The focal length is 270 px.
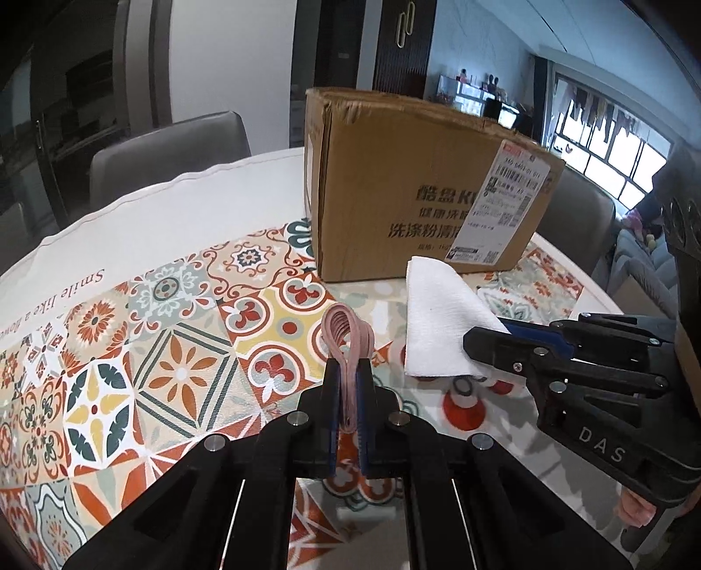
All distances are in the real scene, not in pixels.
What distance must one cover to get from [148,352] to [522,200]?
341mm

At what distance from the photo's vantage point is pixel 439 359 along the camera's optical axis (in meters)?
0.144

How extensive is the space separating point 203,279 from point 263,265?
59 mm

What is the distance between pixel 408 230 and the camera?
0.201 m

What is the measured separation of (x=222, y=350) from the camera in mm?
178

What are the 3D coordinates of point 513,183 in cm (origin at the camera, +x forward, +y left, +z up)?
(18.0, -13.9, 9.6)

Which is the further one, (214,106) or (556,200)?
(214,106)

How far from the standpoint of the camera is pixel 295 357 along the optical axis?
18.1 cm

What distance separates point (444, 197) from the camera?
0.600ft

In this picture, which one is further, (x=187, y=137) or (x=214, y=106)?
(x=214, y=106)

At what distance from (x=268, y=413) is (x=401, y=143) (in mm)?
186

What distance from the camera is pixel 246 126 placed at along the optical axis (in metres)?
1.040

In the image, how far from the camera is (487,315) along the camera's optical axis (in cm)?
14.3

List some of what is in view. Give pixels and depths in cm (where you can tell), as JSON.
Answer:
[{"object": "bench", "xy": [184, 351], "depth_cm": 17.2}, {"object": "cardboard box", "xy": [394, 193], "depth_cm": 17.4}, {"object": "pink ribbed cloth", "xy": [348, 338]}]

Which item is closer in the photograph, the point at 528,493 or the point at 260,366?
the point at 528,493

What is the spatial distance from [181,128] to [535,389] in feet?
2.084

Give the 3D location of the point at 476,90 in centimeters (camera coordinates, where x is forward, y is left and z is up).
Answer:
(225.0, -156.9, 251.2)

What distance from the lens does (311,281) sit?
0.766 feet
